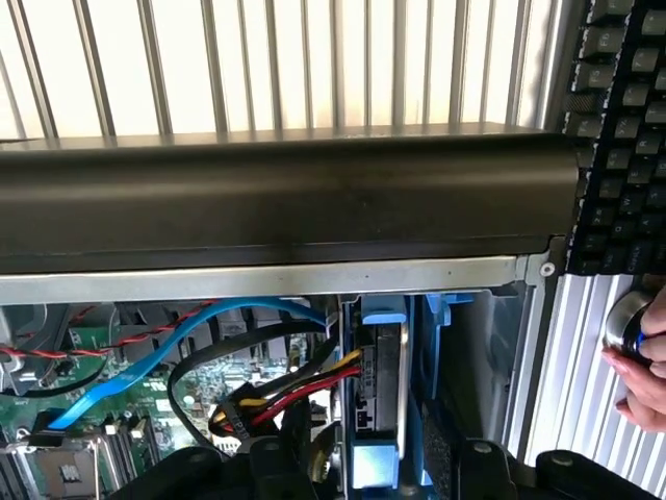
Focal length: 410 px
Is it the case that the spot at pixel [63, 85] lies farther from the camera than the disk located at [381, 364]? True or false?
true

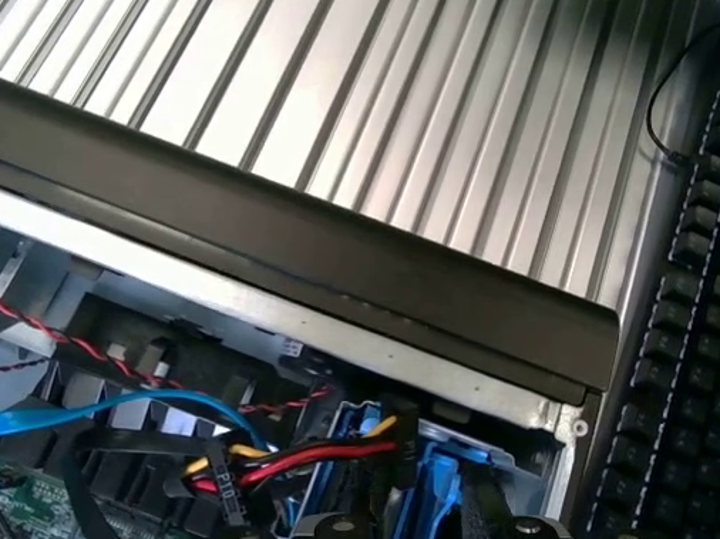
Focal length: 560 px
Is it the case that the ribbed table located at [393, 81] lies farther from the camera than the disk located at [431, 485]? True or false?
true

